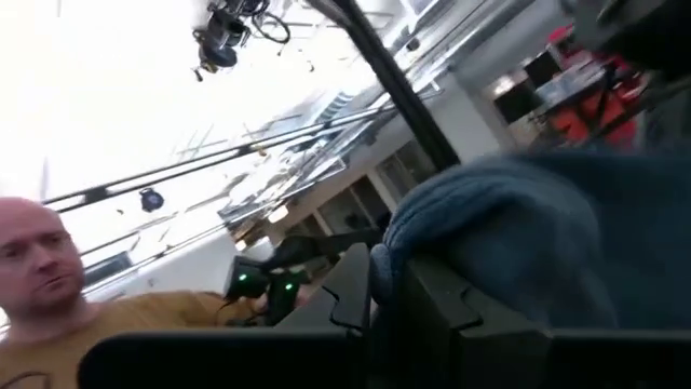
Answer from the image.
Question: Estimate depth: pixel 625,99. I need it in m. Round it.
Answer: The camera is 1.93 m from pixel 625,99.

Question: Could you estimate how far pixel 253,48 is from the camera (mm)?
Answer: It's about 2875 mm away.

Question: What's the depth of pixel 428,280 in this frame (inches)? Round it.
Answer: It's about 3 in away.

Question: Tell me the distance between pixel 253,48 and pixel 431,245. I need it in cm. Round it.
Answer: Roughly 314 cm in a straight line.

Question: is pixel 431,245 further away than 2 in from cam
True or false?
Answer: True.

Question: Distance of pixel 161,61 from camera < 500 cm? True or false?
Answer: True.

